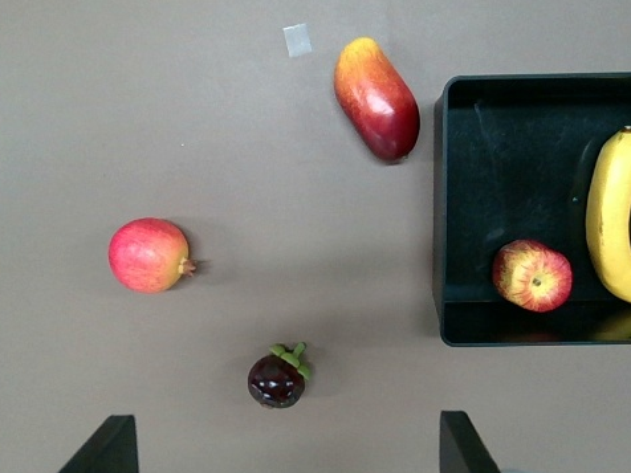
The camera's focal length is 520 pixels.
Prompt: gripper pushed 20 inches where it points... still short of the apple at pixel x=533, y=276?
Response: no

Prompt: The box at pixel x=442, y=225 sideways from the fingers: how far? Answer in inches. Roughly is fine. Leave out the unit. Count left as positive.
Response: -5

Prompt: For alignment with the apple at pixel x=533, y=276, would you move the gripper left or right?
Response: right

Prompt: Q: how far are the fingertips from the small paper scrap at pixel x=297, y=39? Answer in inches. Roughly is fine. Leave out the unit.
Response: 17

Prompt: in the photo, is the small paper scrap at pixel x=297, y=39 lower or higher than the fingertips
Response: higher

